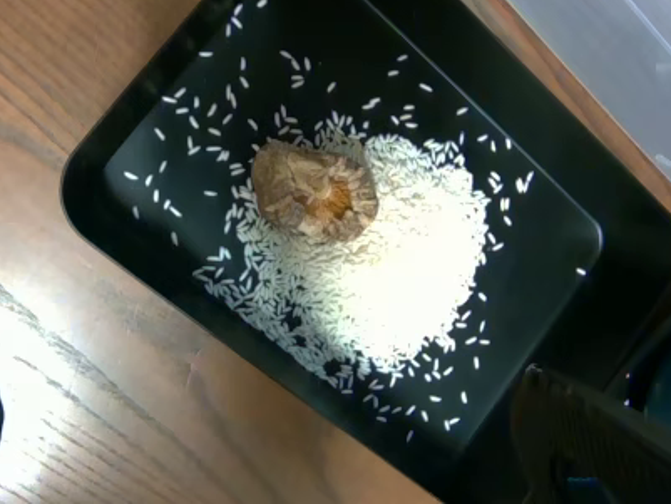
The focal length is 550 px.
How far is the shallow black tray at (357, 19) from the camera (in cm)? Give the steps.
Real span ≈ 19.4 cm
Edge pixels: (259, 366), (515, 61)
Apparent span = √((515 - 259)² + (366 - 61)²) = 398 px
Depth = focal length · real span / apparent span = 550 · 19.4 / 398 = 26.8 cm
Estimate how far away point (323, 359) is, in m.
0.281
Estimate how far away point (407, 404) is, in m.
0.293
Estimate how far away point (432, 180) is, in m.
0.288
